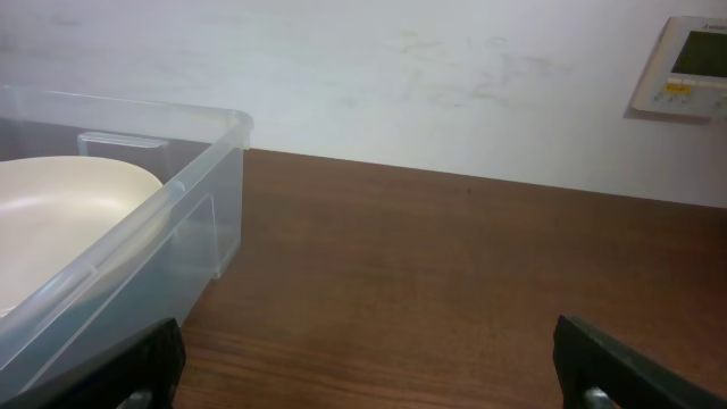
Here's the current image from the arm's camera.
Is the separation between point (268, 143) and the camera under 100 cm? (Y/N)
Y
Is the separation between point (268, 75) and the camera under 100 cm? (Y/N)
Y
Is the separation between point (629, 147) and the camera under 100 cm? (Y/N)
Y
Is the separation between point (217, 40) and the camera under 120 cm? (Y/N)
Y
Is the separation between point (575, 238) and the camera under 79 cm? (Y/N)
Y
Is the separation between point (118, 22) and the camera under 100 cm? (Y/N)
Y
